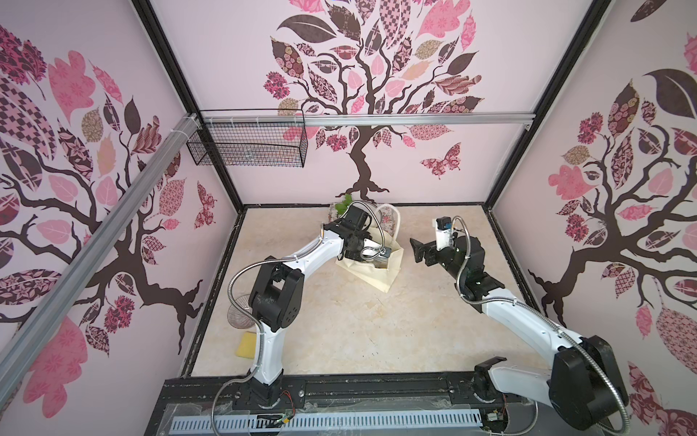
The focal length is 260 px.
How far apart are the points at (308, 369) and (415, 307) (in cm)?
40.7
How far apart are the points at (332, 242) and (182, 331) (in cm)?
62.7
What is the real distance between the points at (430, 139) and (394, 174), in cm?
21.1
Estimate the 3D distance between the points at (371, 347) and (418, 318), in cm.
18.7
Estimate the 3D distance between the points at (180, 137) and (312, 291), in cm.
65.0
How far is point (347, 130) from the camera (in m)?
1.003
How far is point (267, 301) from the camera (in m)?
0.534
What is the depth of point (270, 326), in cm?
53.7
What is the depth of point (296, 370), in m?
0.793
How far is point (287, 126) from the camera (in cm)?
93.9
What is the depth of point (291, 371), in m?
0.795
